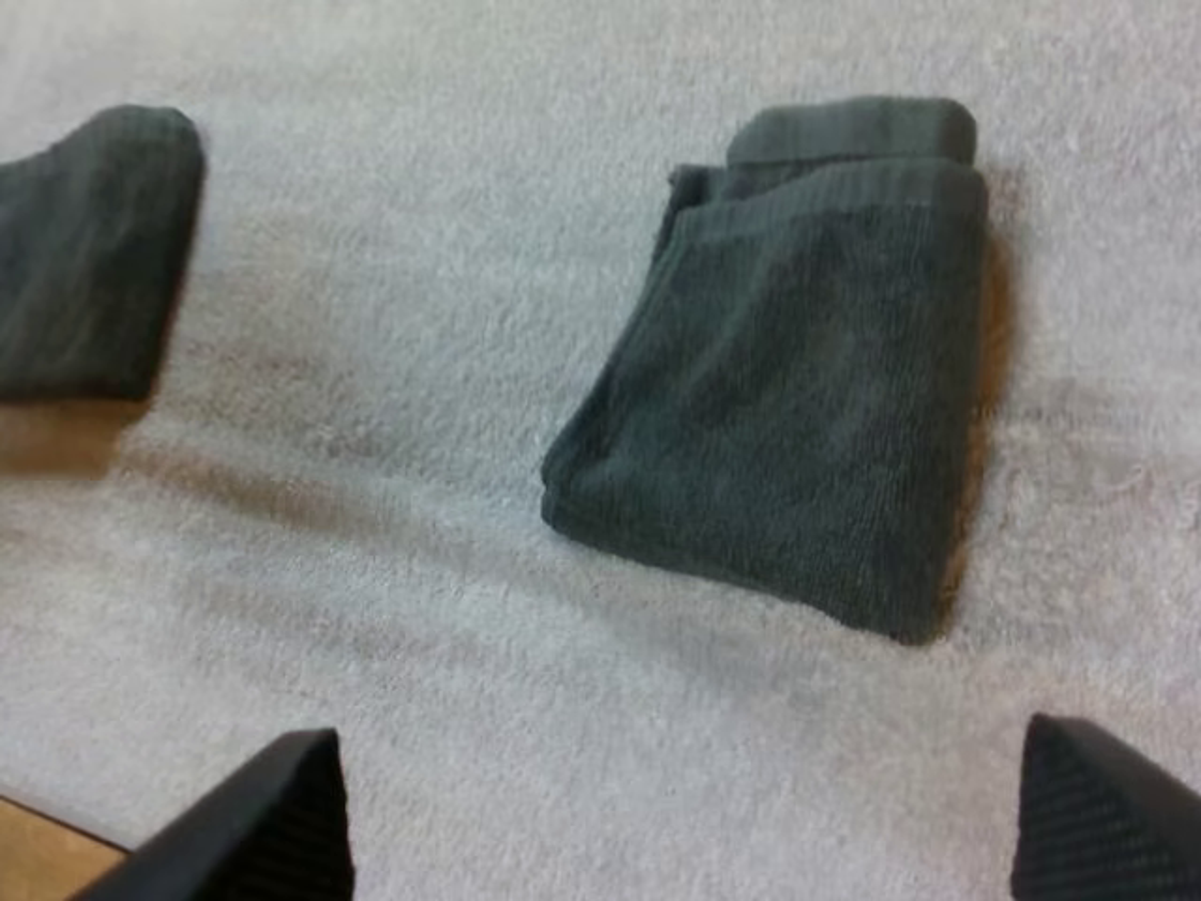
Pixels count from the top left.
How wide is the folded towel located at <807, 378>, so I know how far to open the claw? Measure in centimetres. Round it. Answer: 11
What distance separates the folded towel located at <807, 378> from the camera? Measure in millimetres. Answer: 325
